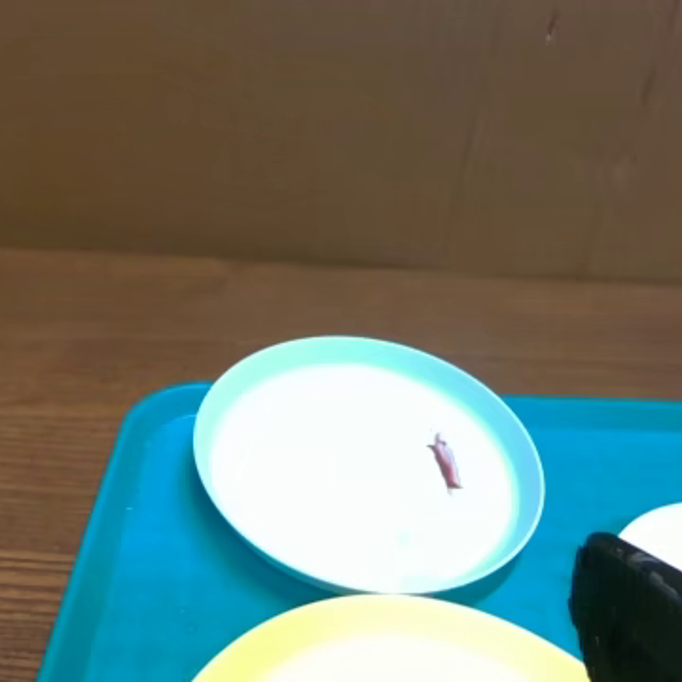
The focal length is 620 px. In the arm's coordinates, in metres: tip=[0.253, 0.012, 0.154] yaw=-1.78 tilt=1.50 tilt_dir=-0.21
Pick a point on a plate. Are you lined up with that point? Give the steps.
Plate: pixel (368, 455)
Spot straight below the gripper: below the picture
Gap right in the picture: about 0.063 m
Gap up in the picture: about 0.209 m
Picture right, in the arm's axes = (cos(yaw), sin(yaw)) = (cos(-1.78), sin(-1.78)) = (-0.208, -0.978)
Picture up, in the arm's axes = (-sin(yaw), cos(yaw)) = (0.978, -0.208)
Move = gap right * picture right + gap up * picture up = 0.063 * (-0.208, -0.978) + 0.209 * (0.978, -0.208) = (0.191, -0.105) m
Goal = tip + move = (0.253, 0.012) + (0.191, -0.105) = (0.444, -0.093) m
Length of the move = sqrt(0.191^2 + (-0.105)^2) = 0.218 m
Lined up (within 0.02 m)? 0.218 >= 0.02, so no
